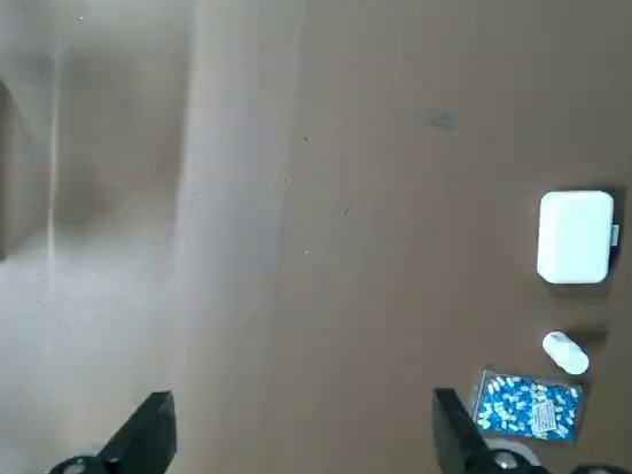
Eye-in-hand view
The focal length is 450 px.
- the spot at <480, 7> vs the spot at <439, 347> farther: The spot at <439, 347>
